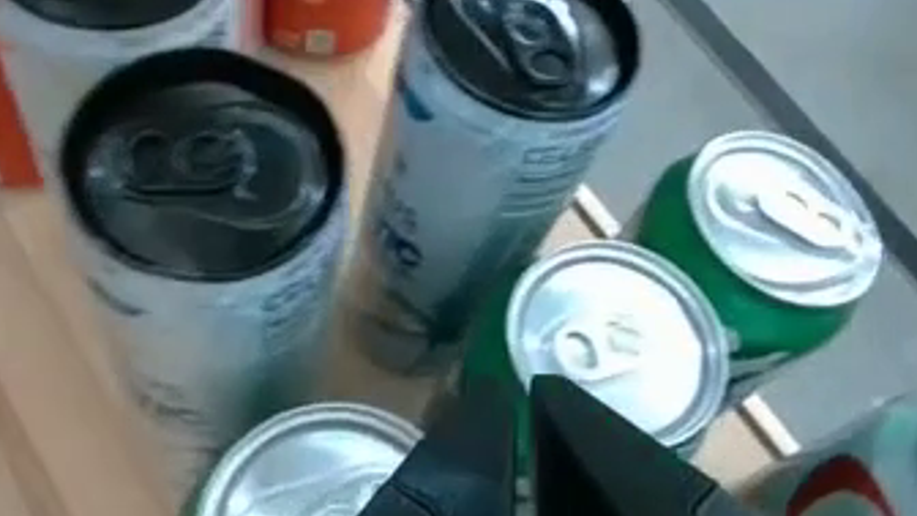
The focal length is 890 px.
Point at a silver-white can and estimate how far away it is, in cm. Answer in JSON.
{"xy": [522, 42], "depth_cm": 20.2}
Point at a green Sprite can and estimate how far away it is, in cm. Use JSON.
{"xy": [290, 484], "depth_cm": 17.6}
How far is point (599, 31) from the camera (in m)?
0.21
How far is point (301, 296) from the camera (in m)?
0.18
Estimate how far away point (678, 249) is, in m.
0.23
